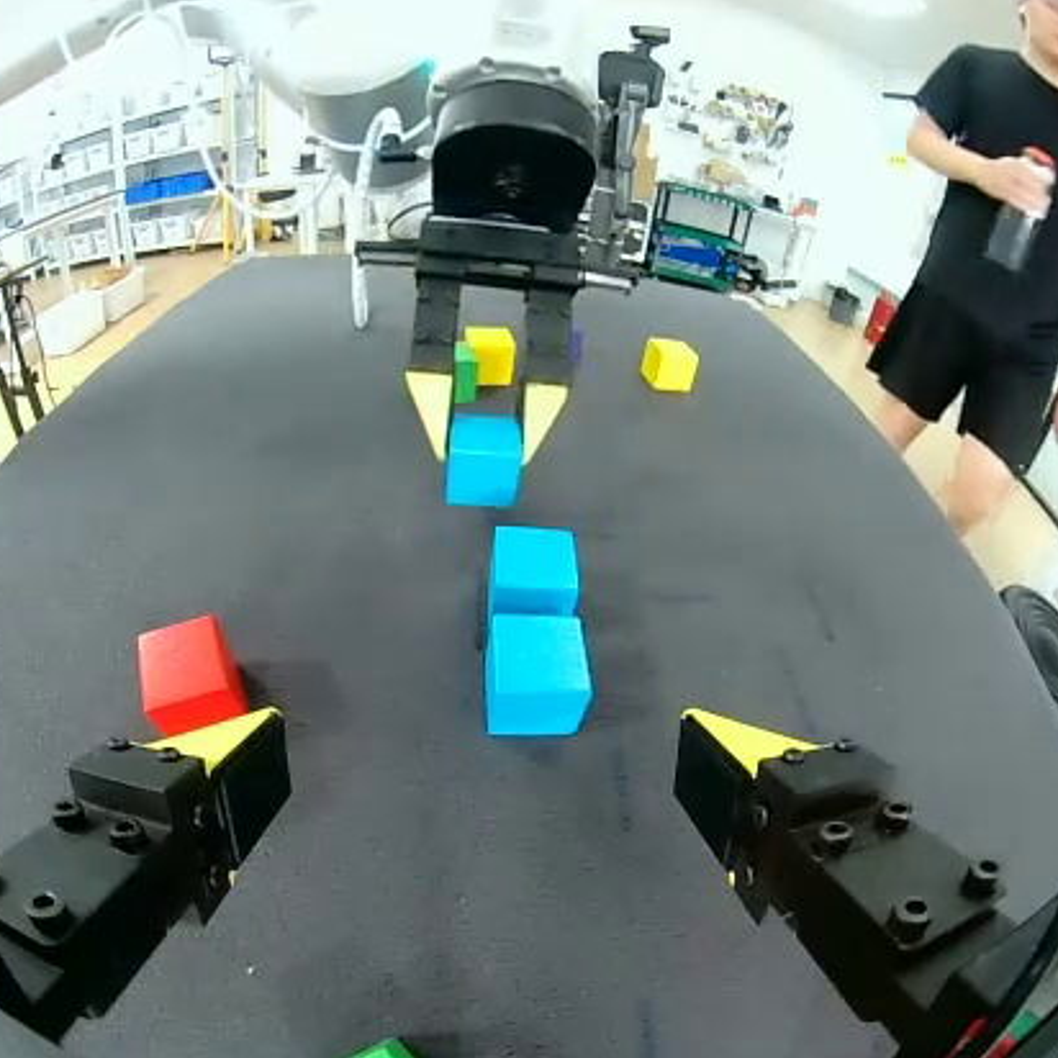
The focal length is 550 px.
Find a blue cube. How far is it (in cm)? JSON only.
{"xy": [540, 686], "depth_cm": 15.7}
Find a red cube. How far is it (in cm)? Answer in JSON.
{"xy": [186, 663], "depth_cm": 14.3}
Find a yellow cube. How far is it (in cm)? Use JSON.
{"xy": [671, 360], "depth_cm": 37.1}
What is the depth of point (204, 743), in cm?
8.0
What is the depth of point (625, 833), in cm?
14.9
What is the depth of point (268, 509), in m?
0.24
